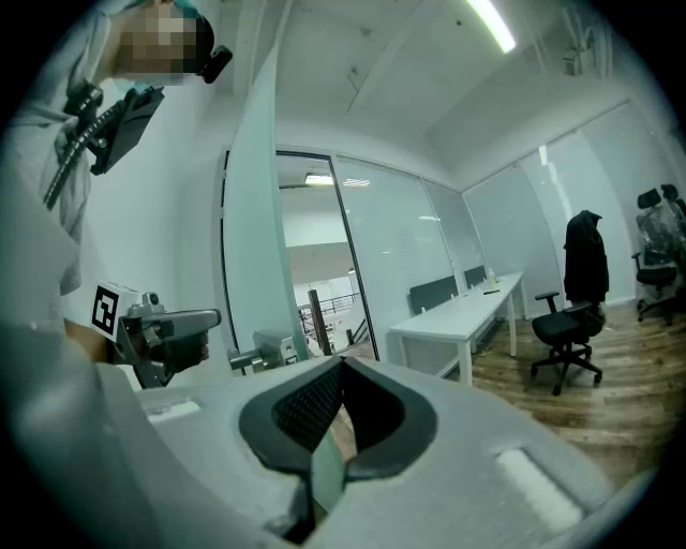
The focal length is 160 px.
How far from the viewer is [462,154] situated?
6.750 feet

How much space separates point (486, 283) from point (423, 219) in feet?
4.105

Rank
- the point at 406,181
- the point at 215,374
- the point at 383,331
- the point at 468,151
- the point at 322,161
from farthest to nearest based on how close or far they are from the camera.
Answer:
the point at 468,151 > the point at 406,181 > the point at 322,161 > the point at 383,331 > the point at 215,374

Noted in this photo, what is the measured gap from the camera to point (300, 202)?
304.1 centimetres

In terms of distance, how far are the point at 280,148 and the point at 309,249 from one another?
2.190 m

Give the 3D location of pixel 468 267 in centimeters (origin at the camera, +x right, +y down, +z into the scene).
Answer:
(165.3, -9.3, 187.8)

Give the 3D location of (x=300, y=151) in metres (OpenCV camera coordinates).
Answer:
(-0.391, -1.048, 1.158)

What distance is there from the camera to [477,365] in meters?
1.305

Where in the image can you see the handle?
[270,351]

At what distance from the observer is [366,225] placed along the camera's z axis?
128.5 centimetres

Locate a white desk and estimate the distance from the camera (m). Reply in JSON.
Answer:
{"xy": [461, 316], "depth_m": 0.917}

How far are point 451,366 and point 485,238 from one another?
2.114 meters

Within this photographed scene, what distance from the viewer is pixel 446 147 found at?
2238mm

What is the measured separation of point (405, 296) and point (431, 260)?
0.560 metres

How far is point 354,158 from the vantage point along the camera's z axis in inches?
54.17

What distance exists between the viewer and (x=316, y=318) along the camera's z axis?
2731 millimetres

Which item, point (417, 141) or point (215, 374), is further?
point (417, 141)

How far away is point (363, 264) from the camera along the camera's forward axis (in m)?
1.202

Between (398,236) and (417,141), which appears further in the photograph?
(417,141)
